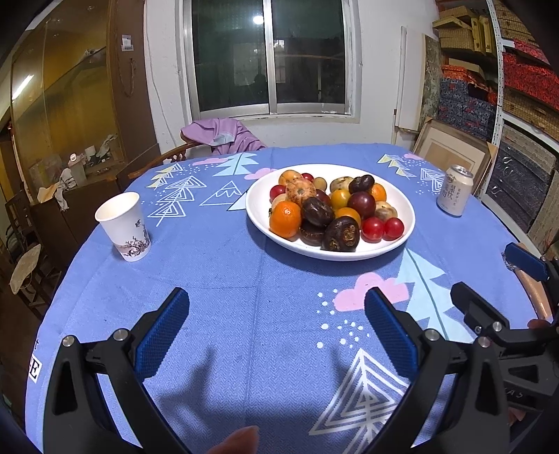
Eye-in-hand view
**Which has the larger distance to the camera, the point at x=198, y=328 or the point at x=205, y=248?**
point at x=205, y=248

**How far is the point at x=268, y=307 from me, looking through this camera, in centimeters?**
21

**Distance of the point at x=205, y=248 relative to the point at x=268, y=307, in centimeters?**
13

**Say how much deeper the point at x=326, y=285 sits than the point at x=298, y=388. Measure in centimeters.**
9

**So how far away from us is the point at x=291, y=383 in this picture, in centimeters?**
15

